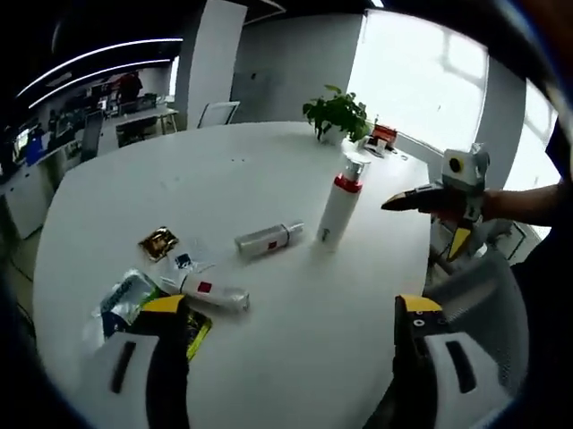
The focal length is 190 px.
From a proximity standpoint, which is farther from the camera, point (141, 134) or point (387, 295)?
point (141, 134)

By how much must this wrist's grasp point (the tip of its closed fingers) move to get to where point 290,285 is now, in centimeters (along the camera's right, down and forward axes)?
(0.4, 5.2, 13.0)

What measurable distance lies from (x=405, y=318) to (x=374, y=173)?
754mm

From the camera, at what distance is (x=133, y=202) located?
32.8 centimetres

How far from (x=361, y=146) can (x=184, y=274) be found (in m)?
1.246

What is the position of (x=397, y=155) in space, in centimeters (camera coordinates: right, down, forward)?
(84.5, -46.2, 126.5)

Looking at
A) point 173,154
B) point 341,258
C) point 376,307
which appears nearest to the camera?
point 376,307

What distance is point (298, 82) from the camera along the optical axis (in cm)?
236.8

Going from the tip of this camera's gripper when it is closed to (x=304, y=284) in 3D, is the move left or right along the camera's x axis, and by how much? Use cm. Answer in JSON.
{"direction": "right", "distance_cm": 2.4}

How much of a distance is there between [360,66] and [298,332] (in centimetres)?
280.6

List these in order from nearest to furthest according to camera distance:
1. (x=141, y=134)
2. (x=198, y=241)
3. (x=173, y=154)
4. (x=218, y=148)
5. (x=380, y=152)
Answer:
(x=198, y=241), (x=173, y=154), (x=218, y=148), (x=380, y=152), (x=141, y=134)

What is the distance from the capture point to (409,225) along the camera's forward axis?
1.444 ft

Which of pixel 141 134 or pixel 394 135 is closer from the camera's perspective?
pixel 394 135

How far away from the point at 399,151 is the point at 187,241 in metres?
1.823

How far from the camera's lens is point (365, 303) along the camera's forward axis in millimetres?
243

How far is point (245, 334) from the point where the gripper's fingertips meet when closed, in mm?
121

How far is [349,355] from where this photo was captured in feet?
0.576

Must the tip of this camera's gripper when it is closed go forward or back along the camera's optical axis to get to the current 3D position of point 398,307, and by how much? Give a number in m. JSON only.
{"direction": "back", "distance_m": 0.034}

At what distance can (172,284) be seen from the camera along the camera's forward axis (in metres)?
0.191

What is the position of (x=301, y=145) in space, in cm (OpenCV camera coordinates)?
(5.5, -32.6, 85.9)

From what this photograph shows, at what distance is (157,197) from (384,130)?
1.695 metres

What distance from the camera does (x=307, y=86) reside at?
232.3cm

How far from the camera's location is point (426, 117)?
1.615 meters

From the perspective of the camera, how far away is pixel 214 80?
83.08 inches

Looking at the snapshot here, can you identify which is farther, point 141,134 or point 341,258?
point 141,134

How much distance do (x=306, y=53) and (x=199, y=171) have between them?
2835 millimetres

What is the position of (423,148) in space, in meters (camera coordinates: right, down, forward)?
(1.609, -0.784, 1.765)
